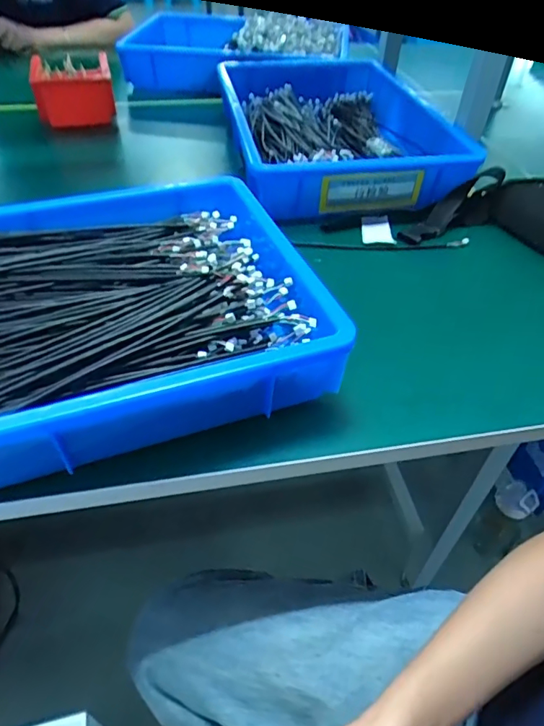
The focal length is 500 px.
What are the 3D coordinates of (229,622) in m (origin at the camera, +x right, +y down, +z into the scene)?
(-0.040, 0.245, 0.469)

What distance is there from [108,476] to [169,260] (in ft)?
0.660

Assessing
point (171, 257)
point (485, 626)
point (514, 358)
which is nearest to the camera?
point (485, 626)

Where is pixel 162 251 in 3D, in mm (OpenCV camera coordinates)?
(-102, -104, 462)

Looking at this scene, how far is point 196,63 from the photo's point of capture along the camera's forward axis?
0.934 metres

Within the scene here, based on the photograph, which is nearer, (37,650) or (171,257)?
(171,257)

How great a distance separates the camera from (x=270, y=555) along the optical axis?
1.053 meters

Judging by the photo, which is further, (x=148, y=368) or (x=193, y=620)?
(x=193, y=620)

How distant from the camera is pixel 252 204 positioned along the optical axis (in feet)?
1.698

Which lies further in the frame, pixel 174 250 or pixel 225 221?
pixel 225 221

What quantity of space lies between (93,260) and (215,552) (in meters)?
0.774

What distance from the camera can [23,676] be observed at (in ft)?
3.142

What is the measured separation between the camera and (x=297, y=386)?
15.14 inches

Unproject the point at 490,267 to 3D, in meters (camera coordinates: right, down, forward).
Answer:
(0.257, -0.112, 0.581)

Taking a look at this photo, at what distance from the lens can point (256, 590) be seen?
1.641 ft

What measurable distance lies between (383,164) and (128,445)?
451 millimetres

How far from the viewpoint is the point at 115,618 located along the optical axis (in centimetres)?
102.9

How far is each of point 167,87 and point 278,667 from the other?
3.392 feet

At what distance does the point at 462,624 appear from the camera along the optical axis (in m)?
0.345

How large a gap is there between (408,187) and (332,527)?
684 millimetres

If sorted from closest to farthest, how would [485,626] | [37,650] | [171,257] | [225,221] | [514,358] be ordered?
[485,626], [171,257], [225,221], [514,358], [37,650]

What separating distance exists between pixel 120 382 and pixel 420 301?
0.379 metres

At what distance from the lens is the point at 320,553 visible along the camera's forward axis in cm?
104.6
